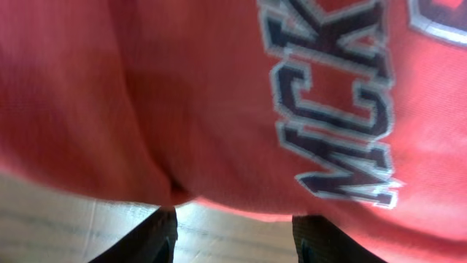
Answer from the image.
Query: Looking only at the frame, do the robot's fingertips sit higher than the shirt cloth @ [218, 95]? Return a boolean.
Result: false
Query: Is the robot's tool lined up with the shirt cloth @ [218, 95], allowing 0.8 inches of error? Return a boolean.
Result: false
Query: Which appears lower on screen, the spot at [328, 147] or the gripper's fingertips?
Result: the gripper's fingertips
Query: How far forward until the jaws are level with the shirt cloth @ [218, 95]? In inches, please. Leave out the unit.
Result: 0.3
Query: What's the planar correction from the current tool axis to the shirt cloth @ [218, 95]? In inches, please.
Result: left 0.2 and up 1.9
